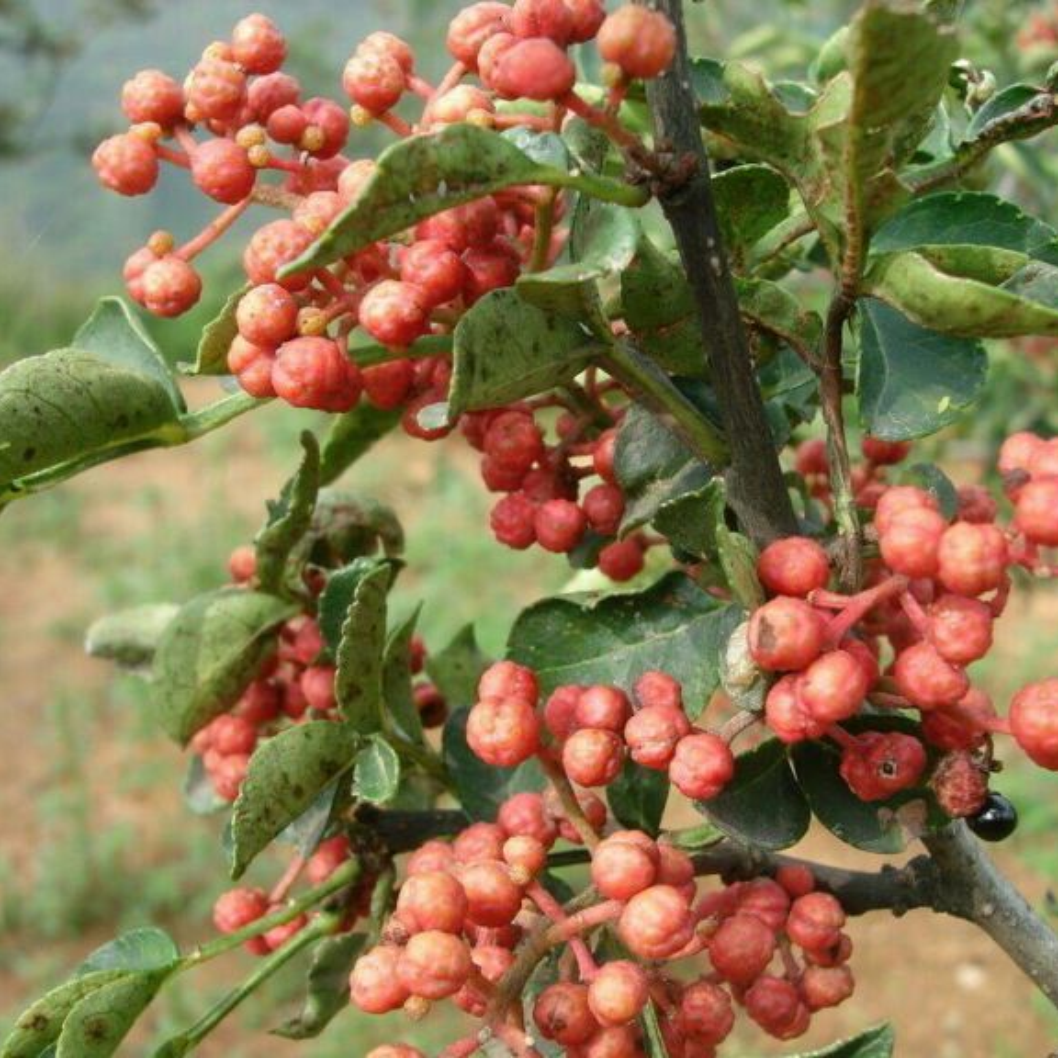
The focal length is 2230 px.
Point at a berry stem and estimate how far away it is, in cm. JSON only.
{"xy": [274, 917], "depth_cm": 16.8}
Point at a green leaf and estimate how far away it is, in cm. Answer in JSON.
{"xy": [17, 438], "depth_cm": 14.1}
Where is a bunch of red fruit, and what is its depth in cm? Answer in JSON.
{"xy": [935, 625], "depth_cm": 13.4}
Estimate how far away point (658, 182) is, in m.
0.131
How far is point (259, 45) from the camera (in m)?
0.148
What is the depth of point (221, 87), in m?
0.146
